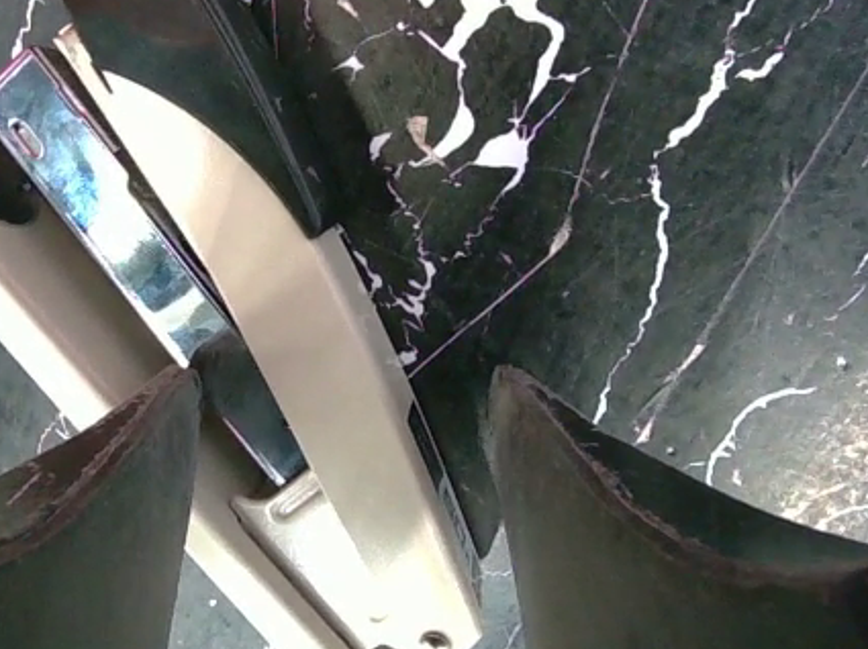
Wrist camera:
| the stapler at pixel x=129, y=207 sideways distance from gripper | 4.0 cm left |
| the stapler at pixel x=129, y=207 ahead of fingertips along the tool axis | 2.4 cm |
